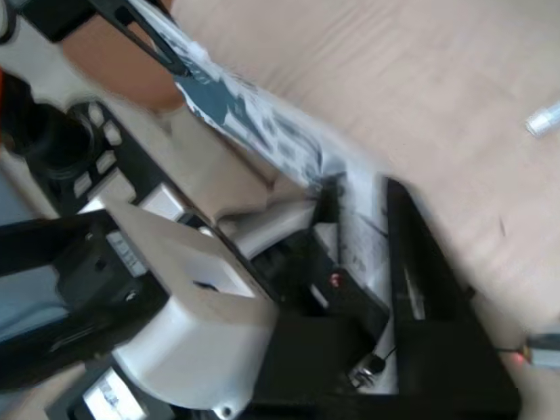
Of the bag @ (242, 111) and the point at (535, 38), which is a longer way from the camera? The more distant is the point at (535, 38).
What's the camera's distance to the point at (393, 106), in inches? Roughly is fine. 15 inches or so.
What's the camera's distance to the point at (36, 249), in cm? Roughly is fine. I'd estimate 32 centimeters.
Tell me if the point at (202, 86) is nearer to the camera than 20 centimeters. no
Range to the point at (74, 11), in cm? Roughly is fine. It's roughly 29 centimeters from the lens.
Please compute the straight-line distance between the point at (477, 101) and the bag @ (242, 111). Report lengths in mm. ~206 millimeters
